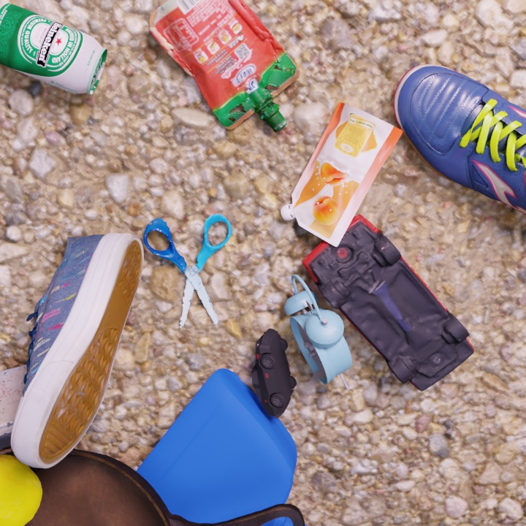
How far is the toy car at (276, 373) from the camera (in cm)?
69.3
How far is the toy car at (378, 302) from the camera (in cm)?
66.0
